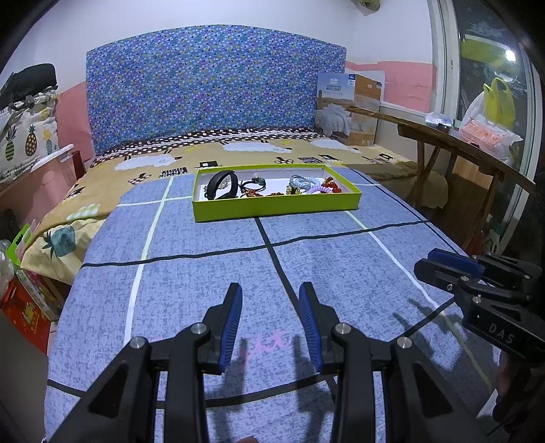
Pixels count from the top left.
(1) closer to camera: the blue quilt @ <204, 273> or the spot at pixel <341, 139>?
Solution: Should be the blue quilt @ <204, 273>.
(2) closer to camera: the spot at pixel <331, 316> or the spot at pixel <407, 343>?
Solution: Should be the spot at pixel <407, 343>.
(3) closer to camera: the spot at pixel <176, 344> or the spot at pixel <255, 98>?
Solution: Should be the spot at pixel <176, 344>.
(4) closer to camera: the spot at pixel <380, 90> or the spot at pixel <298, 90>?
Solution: Should be the spot at pixel <380, 90>.
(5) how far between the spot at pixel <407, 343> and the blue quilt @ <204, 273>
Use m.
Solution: It's about 0.196 m.
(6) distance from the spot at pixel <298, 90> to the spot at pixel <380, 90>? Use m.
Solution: Roughly 0.623 m.
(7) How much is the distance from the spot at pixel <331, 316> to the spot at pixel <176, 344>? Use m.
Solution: I get 0.067 m.
